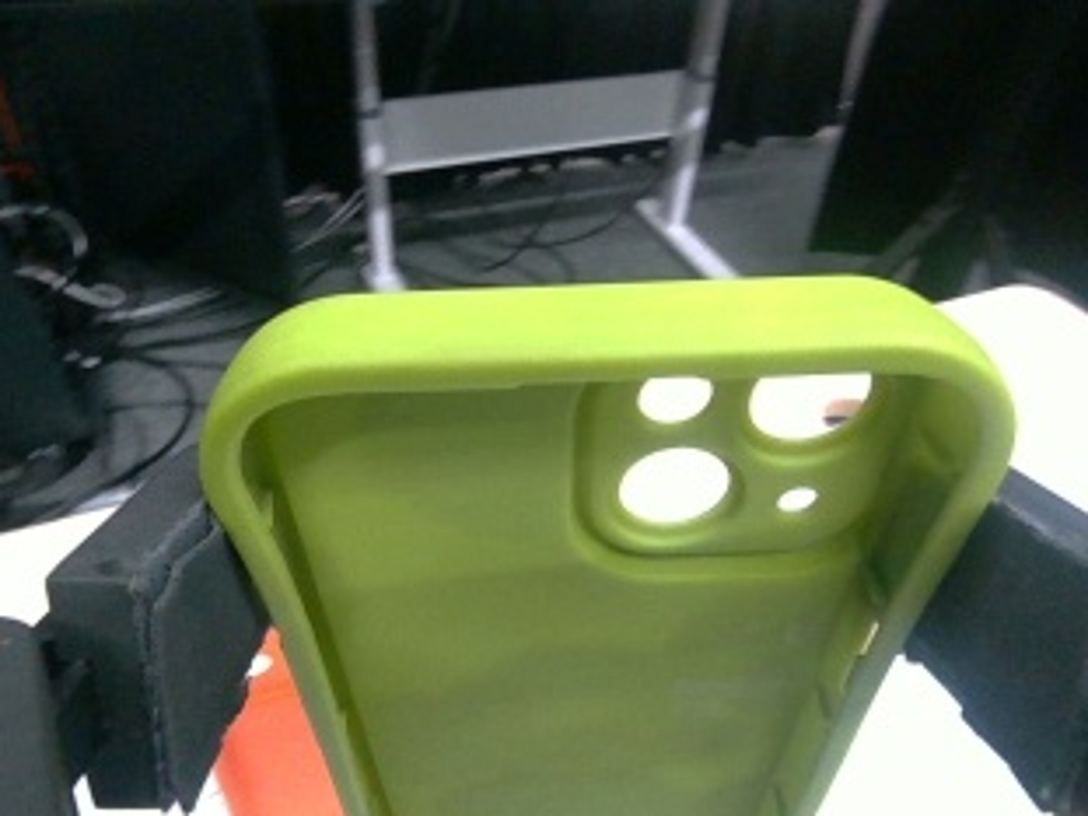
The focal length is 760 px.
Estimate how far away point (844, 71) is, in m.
2.331
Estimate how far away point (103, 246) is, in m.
1.501
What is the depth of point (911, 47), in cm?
137.6
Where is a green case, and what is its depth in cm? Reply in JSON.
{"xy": [589, 660], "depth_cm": 9.4}
